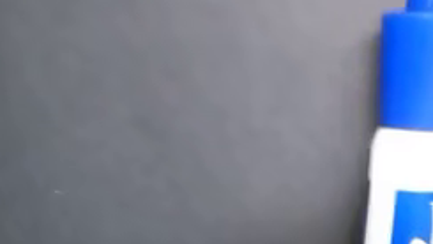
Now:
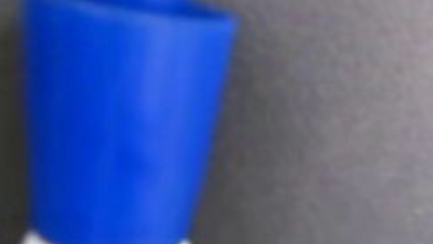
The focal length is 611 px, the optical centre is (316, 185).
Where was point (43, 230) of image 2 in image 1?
[386, 123]
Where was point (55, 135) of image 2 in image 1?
[400, 77]
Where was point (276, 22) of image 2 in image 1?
out of view
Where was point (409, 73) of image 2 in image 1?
out of view
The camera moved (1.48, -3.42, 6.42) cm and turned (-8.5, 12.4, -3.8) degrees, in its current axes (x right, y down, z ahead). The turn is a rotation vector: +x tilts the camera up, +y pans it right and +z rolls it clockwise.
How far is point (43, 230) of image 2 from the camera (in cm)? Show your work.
Match in image 1: (386, 123)
Lens distortion: small
With the camera's turn undone = (386, 123) rotated by (8.5, -12.4, 3.8) degrees = (260, 30)
Disparity in x = 260 - 43 = 217 px
Pixels from centre = 260 - 316 = -56 px
Depth = (focal length * move right - pixels from centre * move ahead) / disparity = (611 * 1.48 - (-56) * 6.42) / 217 = (904.28 - (-359.52)) / 217 = 1263.8 / 217 = 5.8 cm
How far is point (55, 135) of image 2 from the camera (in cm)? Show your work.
Match in image 1: (400, 77)
Lens distortion: small
With the camera's turn undone = (400, 77) rotated by (8.5, -12.4, 3.8) degrees = (278, -17)
Disparity in x = 278 - 55 = 223 px
Pixels from centre = 278 - 316 = -38 px
Depth = (focal length * move right - pixels from centre * move ahead) / disparity = (611 * 1.48 - (-38) * 6.42) / 223 = (904.28 - (-243.96)) / 223 = 1148.24 / 223 = 5.1 cm
